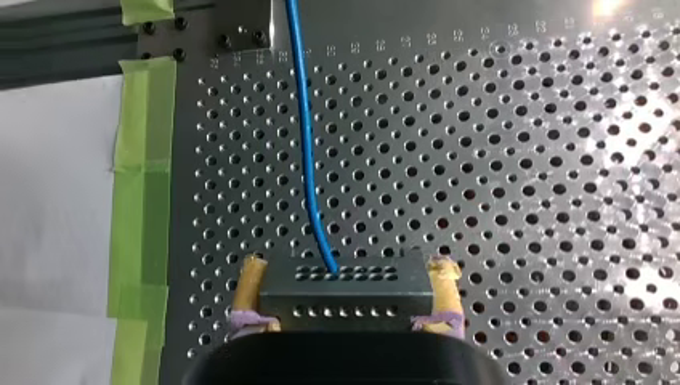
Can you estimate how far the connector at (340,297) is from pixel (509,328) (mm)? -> 245
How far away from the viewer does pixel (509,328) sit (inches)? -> 13
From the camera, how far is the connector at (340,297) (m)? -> 0.12
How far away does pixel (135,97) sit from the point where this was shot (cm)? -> 41
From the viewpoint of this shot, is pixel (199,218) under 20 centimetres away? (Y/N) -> N
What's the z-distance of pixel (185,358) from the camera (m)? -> 0.36
